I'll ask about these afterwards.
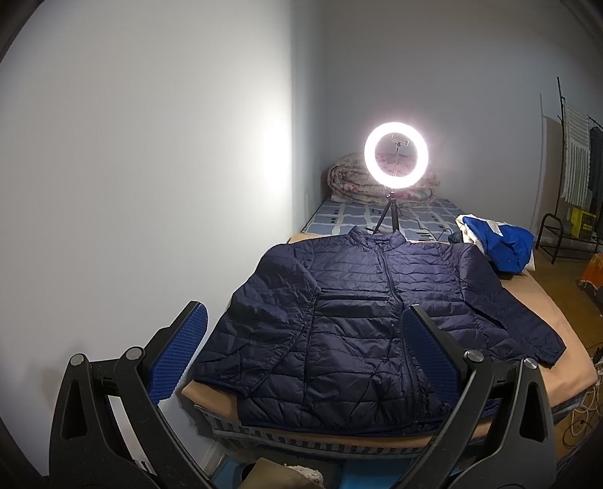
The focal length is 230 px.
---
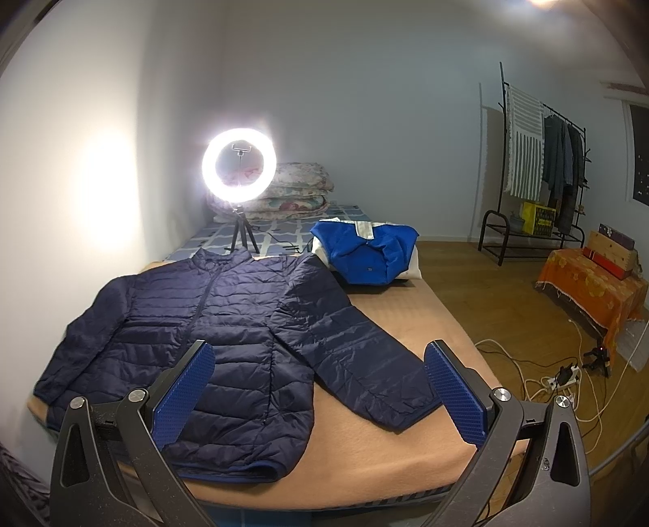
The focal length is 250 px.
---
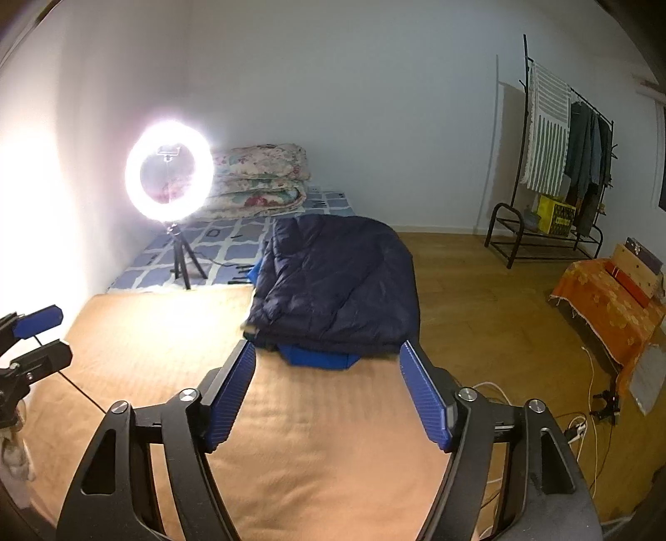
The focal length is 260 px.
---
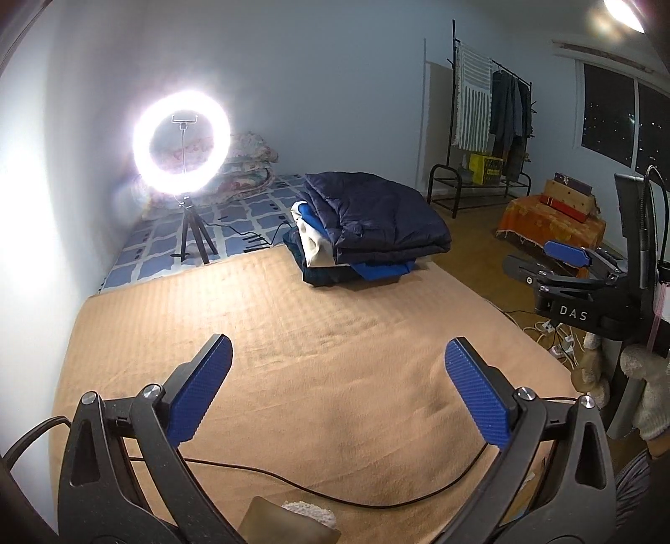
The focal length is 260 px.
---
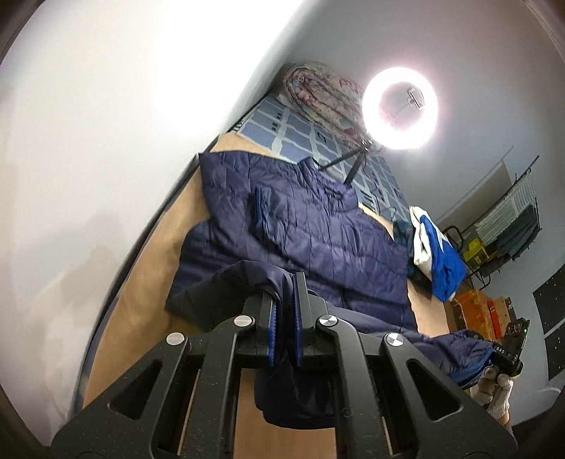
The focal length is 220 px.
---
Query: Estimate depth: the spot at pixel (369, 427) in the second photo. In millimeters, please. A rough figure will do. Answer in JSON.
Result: {"value_mm": 300}
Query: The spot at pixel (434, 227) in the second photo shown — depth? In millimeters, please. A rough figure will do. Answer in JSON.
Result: {"value_mm": 1918}
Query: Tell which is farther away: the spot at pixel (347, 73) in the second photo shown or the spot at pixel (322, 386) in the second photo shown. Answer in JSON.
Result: {"value": "spot at pixel (347, 73) in the second photo shown"}
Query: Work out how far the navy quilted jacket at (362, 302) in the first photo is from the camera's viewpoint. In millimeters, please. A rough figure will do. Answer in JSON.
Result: {"value_mm": 514}
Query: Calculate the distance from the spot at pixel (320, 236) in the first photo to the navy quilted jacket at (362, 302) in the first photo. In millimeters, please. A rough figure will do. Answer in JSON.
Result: {"value_mm": 475}
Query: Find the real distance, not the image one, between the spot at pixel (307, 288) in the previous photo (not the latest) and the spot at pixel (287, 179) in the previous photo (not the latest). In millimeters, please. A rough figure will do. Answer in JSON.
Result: {"value_mm": 1119}
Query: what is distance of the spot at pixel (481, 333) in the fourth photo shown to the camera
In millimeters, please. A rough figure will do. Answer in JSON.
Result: {"value_mm": 435}
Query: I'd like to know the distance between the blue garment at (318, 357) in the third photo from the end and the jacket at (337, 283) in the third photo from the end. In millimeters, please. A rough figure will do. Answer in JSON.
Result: {"value_mm": 124}
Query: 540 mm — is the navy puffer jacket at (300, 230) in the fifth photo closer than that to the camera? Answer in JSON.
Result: {"value": true}
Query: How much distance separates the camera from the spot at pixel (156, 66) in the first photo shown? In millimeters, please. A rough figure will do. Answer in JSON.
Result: {"value_mm": 193}
